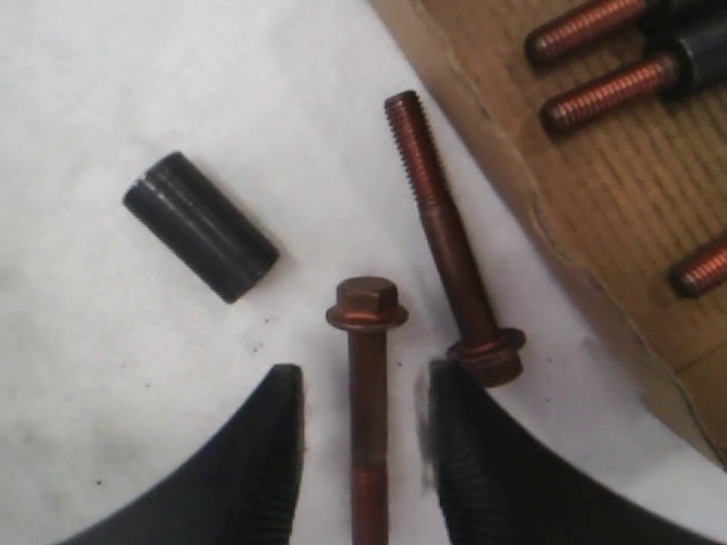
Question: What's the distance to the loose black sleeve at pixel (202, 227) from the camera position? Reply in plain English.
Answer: Seen from the camera, the loose black sleeve at pixel (202, 227) lies at a depth of 12.5cm.

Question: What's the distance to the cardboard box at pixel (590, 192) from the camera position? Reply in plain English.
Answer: Seen from the camera, the cardboard box at pixel (590, 192) lies at a depth of 14.5cm.

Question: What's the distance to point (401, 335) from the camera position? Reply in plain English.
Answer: Seen from the camera, point (401, 335) lies at a depth of 14.6cm.

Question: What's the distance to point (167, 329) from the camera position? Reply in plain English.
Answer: Seen from the camera, point (167, 329) lies at a depth of 14.1cm.

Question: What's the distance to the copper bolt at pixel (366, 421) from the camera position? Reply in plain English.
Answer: Seen from the camera, the copper bolt at pixel (366, 421) lies at a depth of 13.8cm.

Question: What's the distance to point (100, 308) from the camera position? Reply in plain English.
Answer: Seen from the camera, point (100, 308) lies at a depth of 13.8cm.

